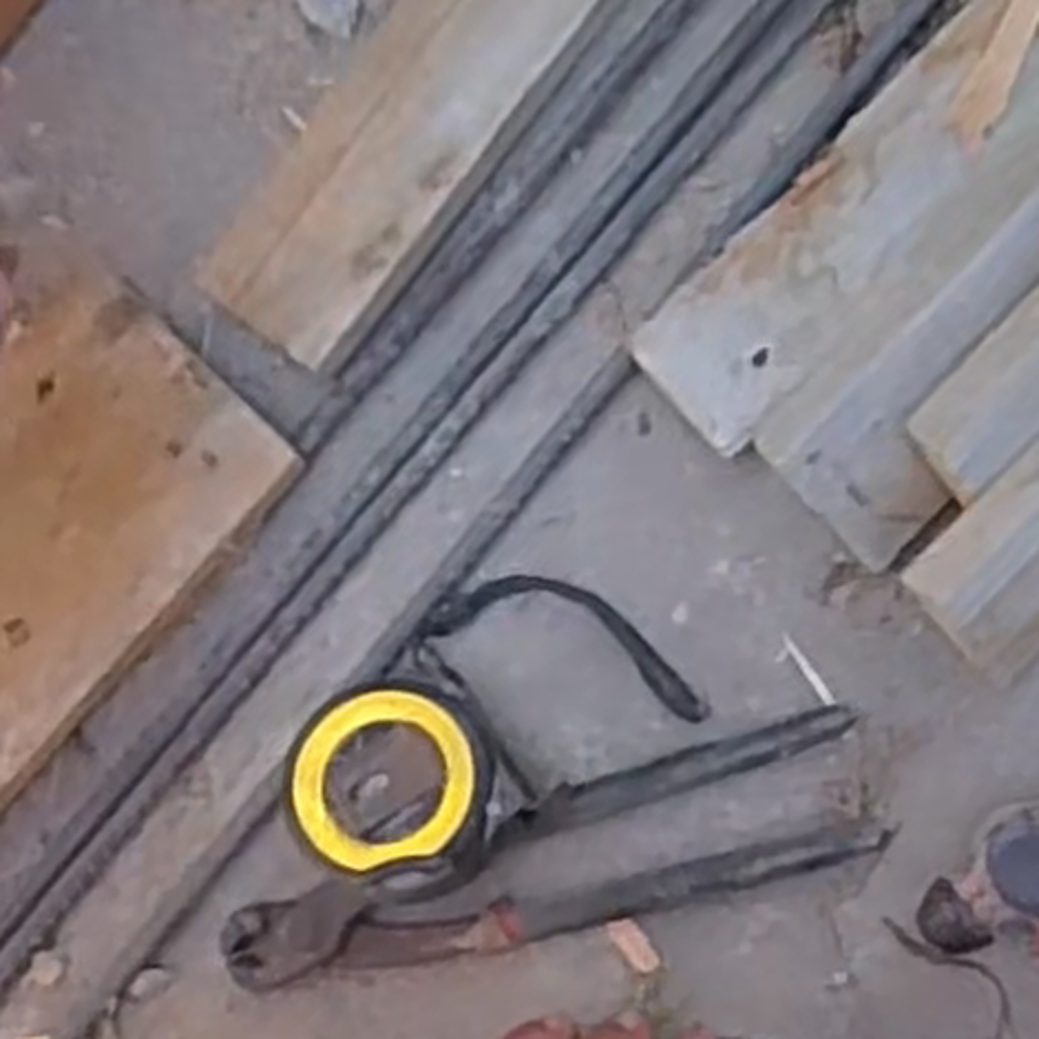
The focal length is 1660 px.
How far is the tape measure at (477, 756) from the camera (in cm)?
53.9
